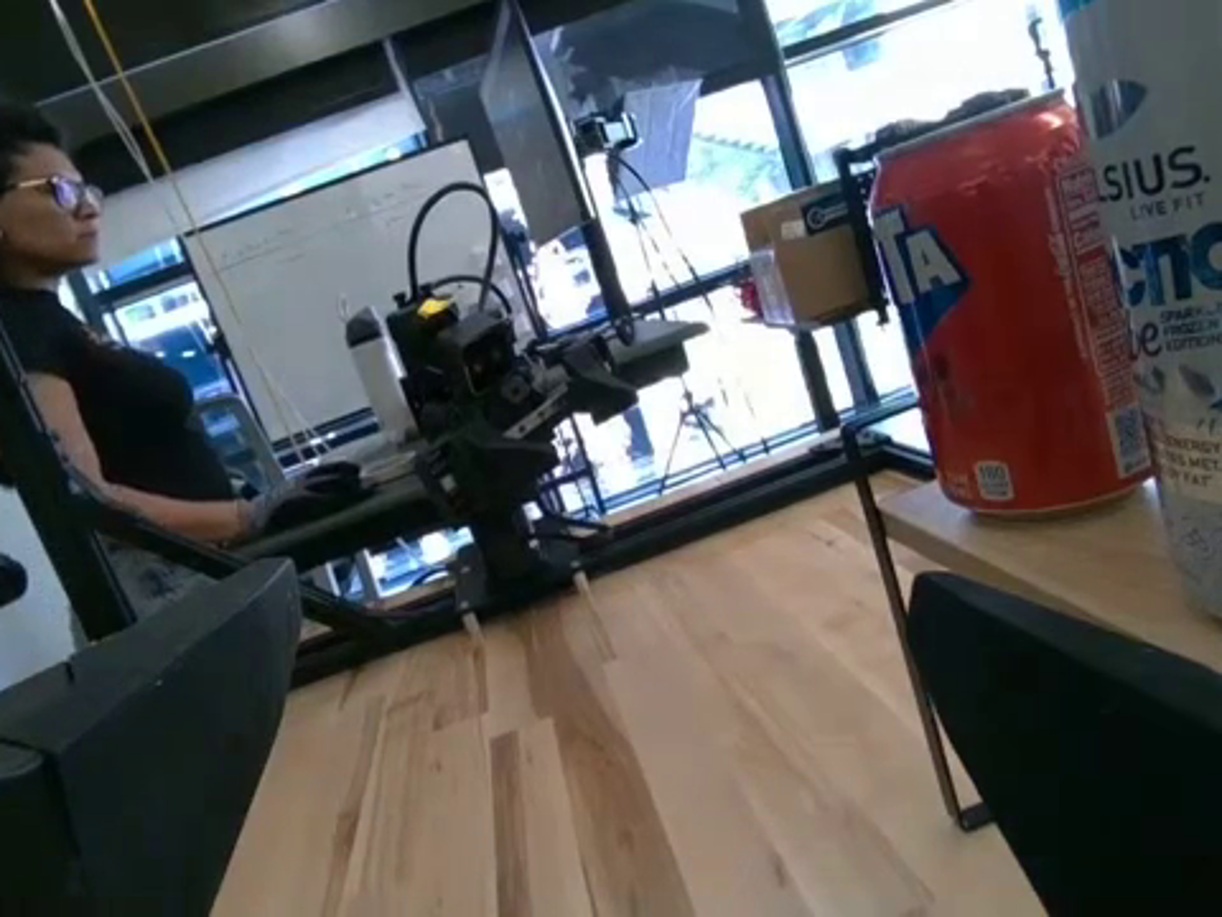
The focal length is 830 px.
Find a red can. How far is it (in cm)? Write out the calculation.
Pixel: (991, 240)
Endpoints: (962, 122), (1066, 508)
Apparent span = sqrt((1066 - 962)^2 + (508 - 122)^2) = 400 px
Actual span: about 11.9 cm
Depth = focal length * actual span / apparent span = 830 * 11.9 / 400 = 24.7 cm
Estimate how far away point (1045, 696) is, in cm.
8.3
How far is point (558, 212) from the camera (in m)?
1.420
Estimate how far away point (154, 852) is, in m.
0.074
